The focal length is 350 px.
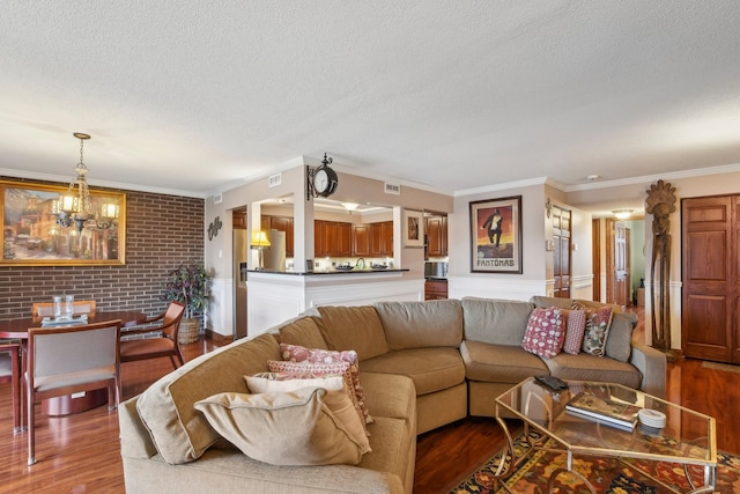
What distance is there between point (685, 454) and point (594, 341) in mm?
1276

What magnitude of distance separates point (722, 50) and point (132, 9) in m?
2.88

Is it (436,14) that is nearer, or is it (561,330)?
(436,14)

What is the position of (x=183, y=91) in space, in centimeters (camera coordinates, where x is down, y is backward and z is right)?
(-100, -229, -121)

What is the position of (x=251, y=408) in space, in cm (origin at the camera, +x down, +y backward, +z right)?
(50, -110, -37)

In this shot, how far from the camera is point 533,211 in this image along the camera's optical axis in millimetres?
4938

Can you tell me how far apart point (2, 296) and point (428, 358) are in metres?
5.19

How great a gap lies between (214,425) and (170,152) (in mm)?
3263

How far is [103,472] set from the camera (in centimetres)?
210

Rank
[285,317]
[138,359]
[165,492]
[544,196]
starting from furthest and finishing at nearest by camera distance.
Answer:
[544,196], [285,317], [138,359], [165,492]

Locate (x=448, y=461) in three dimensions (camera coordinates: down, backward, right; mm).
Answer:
(1307, -2164, 477)

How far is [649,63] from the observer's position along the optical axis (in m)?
1.96

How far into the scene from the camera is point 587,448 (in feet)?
5.15

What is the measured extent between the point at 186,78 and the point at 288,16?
2.95ft

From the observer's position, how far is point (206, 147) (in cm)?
345

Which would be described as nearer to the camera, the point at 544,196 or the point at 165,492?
the point at 165,492

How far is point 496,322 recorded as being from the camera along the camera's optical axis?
3.11 metres

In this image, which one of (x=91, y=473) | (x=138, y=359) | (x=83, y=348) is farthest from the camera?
(x=138, y=359)

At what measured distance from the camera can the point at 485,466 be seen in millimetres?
2098

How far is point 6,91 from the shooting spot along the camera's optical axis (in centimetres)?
226

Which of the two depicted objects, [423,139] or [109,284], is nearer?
[423,139]

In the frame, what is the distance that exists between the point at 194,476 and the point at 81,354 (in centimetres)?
199

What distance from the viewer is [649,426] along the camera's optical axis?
174 centimetres
